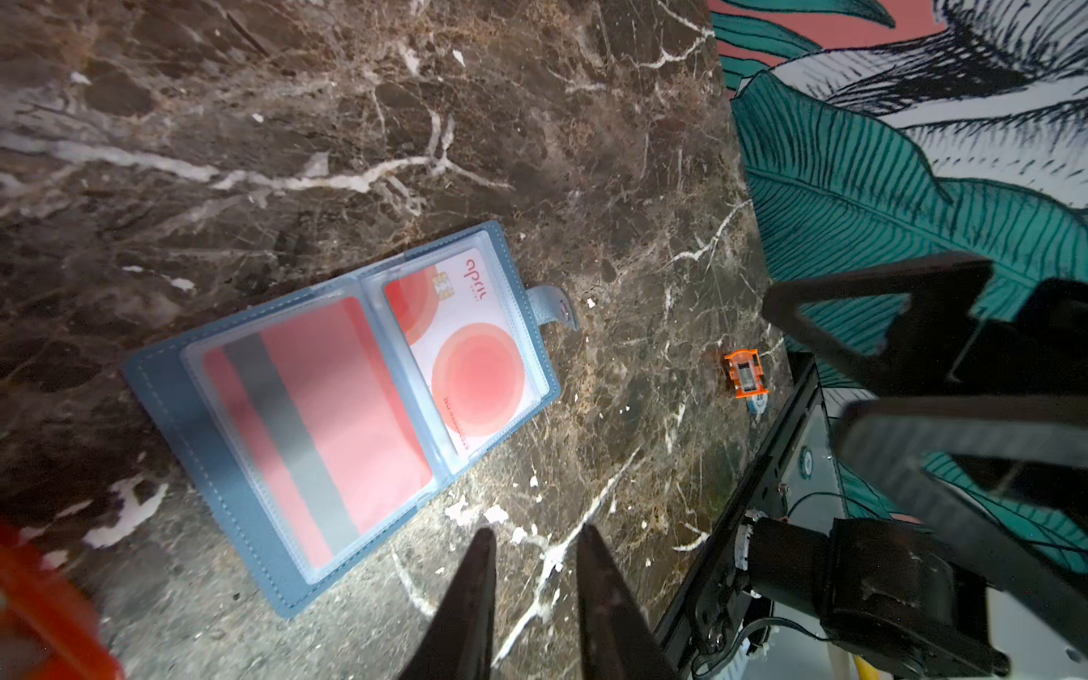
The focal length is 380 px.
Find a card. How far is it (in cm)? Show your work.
Location: (443, 301)
Endpoints: (430, 266), (505, 427)
Size in pixels = sqrt((505 - 430)^2 + (427 - 266)^2) = 178 px
Actual size ≈ 8.7 cm
Distance from the camera = focal length * actual size / size in pixels = 380 * 8.7 / 178 = 18.6 cm
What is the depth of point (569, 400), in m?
0.25
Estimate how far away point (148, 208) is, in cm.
12.9
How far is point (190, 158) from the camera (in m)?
0.14
